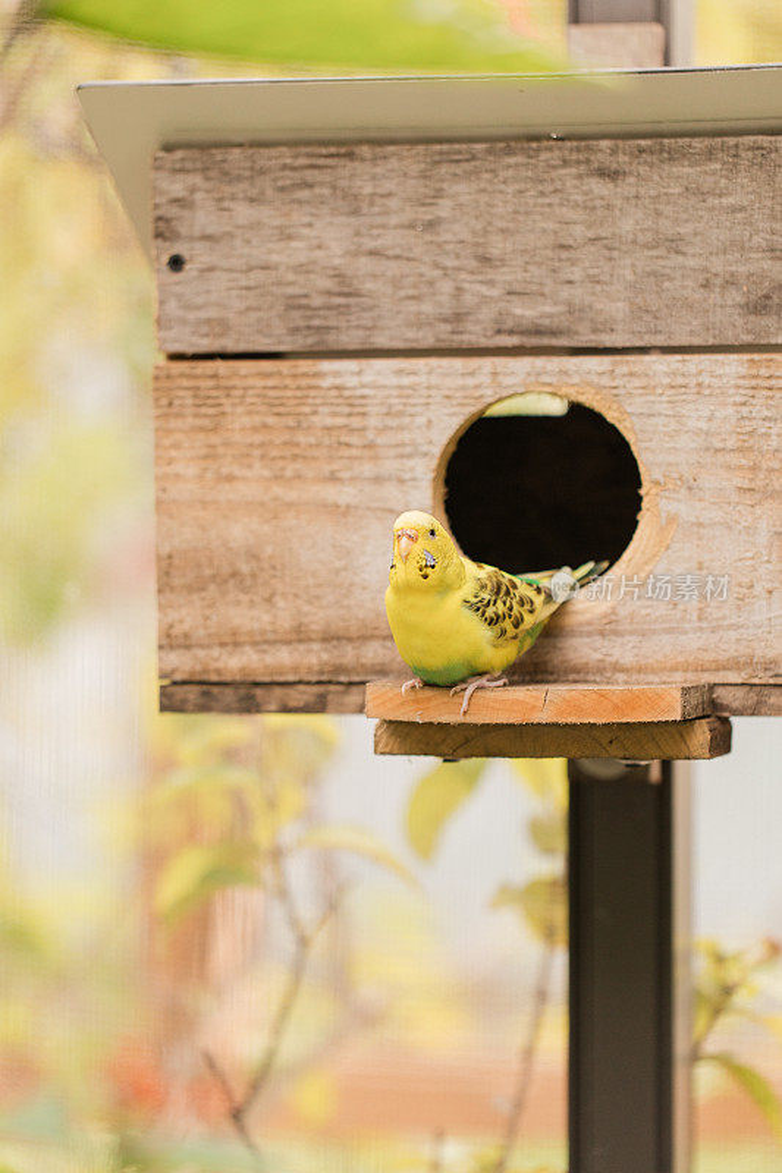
Input: Find the depth of the wooden plank at <559, 741>.
Output: 1.078 m
Input: How long is the wooden plank at <559, 741>, measured along its longest visible side?
Output: 0.195 m
